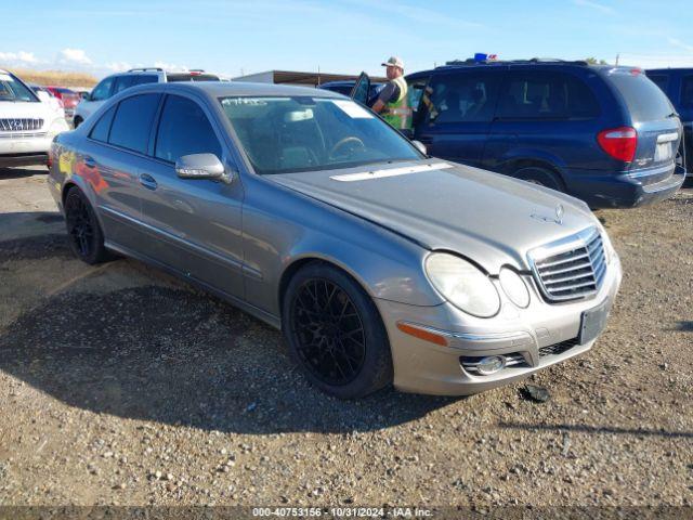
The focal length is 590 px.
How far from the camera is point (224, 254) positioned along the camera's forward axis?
3.59 meters

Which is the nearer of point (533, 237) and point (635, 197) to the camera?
point (533, 237)

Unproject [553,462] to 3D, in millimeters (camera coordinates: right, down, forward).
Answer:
(932, 907, 2668)

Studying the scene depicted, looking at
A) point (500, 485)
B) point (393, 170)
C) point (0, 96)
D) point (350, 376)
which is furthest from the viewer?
point (0, 96)

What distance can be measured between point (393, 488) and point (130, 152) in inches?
122

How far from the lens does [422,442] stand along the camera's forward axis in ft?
9.22

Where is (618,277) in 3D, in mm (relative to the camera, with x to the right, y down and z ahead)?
(1544, 101, 3367)

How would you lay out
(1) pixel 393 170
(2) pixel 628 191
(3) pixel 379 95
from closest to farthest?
1. (1) pixel 393 170
2. (2) pixel 628 191
3. (3) pixel 379 95

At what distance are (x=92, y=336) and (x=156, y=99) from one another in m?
1.76

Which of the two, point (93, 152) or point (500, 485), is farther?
point (93, 152)

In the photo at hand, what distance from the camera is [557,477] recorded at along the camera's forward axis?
2.57 m

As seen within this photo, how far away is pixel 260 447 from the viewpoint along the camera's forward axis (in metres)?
2.76

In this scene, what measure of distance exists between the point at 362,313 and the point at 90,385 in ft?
5.22

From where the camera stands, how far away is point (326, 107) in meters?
4.27

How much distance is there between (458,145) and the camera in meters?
6.70

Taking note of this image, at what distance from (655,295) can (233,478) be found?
11.8ft

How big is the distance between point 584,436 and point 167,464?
6.39ft

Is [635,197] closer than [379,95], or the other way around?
[635,197]

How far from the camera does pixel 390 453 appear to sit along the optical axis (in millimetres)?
2729

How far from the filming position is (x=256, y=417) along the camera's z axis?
298 cm

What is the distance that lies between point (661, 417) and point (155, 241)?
3.29 meters

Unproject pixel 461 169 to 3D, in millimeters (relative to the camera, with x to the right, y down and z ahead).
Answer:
(803, -630, 4137)

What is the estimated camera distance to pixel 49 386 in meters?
3.23
